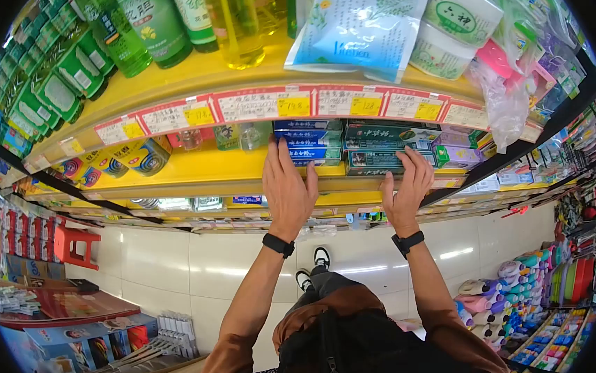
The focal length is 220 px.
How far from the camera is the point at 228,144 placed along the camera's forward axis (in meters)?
0.440

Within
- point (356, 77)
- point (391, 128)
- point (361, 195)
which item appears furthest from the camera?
point (361, 195)

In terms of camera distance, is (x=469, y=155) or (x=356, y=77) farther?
(x=469, y=155)

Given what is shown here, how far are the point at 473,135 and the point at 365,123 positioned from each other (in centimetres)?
32.2

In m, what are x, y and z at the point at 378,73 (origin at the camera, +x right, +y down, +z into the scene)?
(0.073, -0.102, 0.163)

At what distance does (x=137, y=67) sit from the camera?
0.612ft

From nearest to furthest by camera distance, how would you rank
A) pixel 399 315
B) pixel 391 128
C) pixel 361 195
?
1. pixel 391 128
2. pixel 361 195
3. pixel 399 315

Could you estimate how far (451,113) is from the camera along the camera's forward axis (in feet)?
0.603

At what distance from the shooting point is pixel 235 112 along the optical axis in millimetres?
191

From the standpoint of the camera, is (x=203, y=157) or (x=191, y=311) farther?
(x=191, y=311)

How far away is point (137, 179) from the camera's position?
1.423ft

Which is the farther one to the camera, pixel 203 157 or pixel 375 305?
pixel 375 305

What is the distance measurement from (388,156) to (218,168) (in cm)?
35.0

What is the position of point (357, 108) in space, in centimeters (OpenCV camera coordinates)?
(5.7, -7.5, 19.1)

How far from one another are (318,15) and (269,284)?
1.250 feet

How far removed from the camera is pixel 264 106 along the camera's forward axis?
18.9cm

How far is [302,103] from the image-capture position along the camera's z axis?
0.187 metres

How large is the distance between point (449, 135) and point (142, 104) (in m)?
0.559

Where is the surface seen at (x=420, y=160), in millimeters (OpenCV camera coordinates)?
(236, -50, 361)

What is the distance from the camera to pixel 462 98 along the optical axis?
169 mm

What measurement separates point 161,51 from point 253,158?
0.280 meters

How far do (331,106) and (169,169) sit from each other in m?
0.421

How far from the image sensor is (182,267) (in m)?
1.297
